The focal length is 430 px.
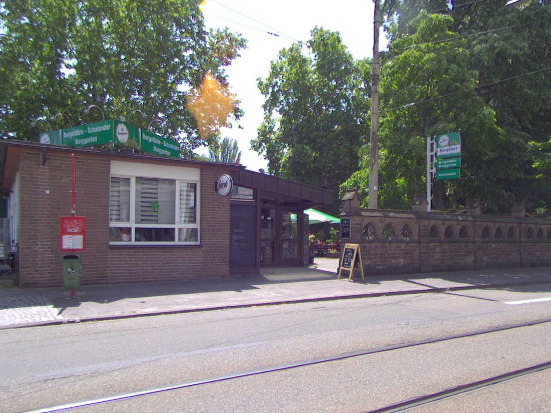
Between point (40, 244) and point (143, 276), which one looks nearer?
point (40, 244)

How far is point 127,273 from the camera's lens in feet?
37.2

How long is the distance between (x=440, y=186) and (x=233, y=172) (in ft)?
56.4

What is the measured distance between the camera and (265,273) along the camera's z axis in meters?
13.3

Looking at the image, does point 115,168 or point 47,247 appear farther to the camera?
point 115,168

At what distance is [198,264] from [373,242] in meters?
6.35

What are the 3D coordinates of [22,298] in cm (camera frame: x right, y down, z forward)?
(-528, 184, 845)

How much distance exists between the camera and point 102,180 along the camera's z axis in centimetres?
1112

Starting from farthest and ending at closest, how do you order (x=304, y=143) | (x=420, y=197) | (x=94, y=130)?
(x=304, y=143), (x=420, y=197), (x=94, y=130)

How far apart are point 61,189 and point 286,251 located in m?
9.22

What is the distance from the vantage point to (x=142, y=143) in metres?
12.3

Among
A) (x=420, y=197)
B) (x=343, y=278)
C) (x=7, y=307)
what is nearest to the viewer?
(x=7, y=307)

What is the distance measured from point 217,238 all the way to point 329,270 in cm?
419

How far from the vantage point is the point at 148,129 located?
12600mm

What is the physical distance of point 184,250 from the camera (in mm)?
12347

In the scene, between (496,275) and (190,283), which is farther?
(496,275)

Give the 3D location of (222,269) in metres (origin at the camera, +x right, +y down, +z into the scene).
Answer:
(-1.65, 1.86, 13.03)

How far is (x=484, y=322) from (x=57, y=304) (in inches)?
311

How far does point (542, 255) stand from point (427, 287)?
491 inches

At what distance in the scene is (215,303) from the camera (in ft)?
29.1

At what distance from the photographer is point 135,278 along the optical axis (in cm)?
1149

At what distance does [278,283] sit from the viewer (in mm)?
11660

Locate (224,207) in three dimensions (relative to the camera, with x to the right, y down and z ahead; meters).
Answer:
(-1.61, 0.02, 13.15)
